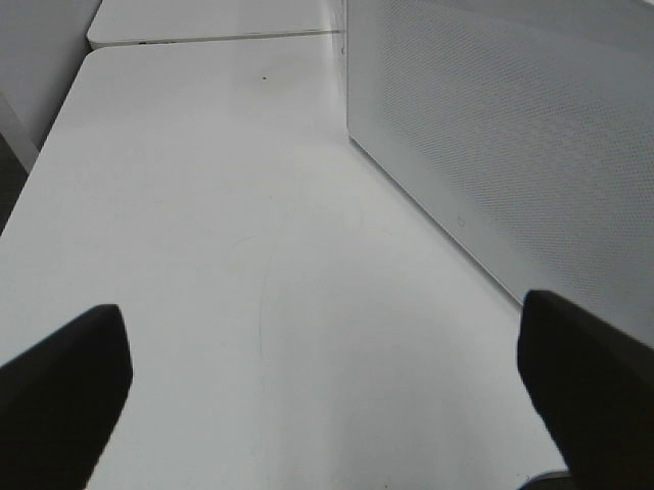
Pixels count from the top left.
### Figure out whether point (420, 418) or point (259, 182) is nearer the camera. Tell me briefly.
point (420, 418)

### Figure out whether point (66, 257) or point (514, 168) is nearer the camera. Tell me briefly.
point (514, 168)

### Figure out whether point (284, 257) or point (501, 25) is nearer the camera. Tell me briefly.
point (501, 25)

### Need depth of point (512, 435) from the camera. (Unit: m) Tell me briefly.
Maybe 0.344 m.

### How far is point (512, 435) from point (284, 257) (m)? Tell me briefly.
roughly 0.227 m

### If I drew a straight line from point (420, 418) to point (501, 25), how long would it be (m)? Tell me briefly.
Around 0.263 m.

### How far does point (66, 257) sit from point (514, 168) (m)? Tell me briefly.
Best guess: 0.394 m.

